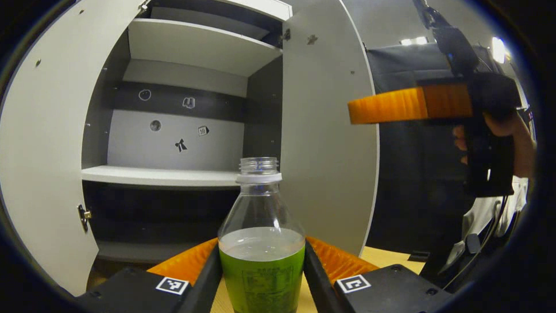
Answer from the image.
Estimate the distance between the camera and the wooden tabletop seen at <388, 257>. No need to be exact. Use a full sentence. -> The camera sees the wooden tabletop seen at <388, 257> at a depth of 19 in.
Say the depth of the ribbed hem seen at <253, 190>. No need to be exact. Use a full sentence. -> This photo doesn't show any ribbed hem.
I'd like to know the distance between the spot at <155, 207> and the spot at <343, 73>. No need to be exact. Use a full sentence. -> The distance from the spot at <155, 207> to the spot at <343, 73> is 28 in.
